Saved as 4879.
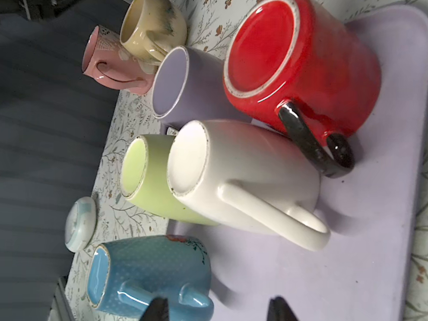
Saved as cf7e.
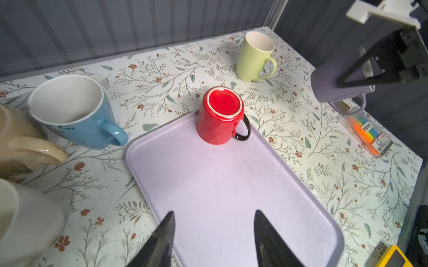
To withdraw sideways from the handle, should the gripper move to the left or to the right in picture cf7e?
right

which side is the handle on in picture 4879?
right

